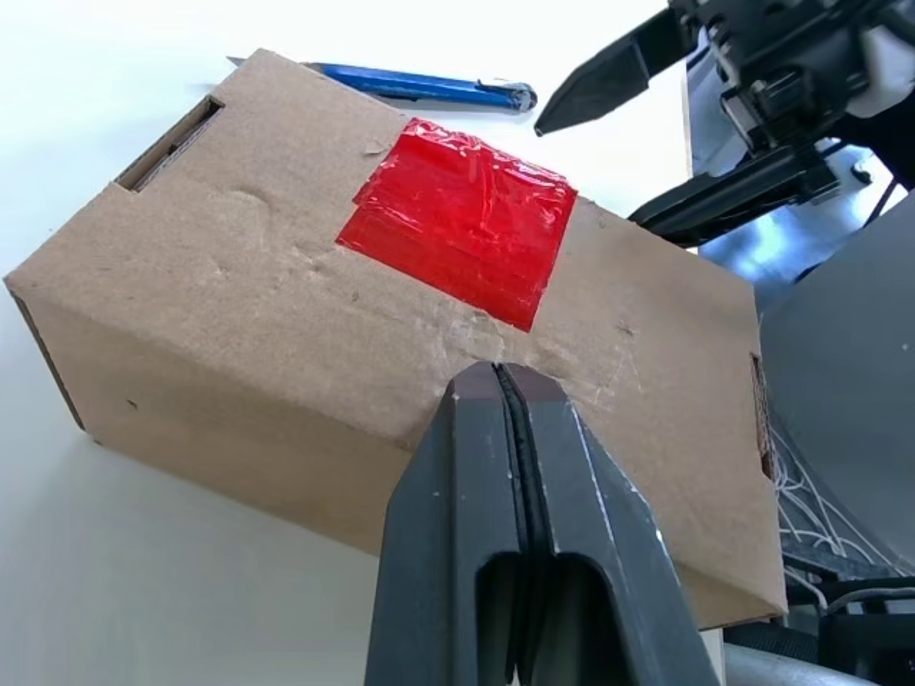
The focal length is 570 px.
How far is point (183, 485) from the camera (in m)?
0.14
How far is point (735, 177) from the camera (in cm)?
18.6
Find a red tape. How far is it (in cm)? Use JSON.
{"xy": [465, 217], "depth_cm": 12.6}
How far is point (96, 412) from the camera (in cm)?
11.3
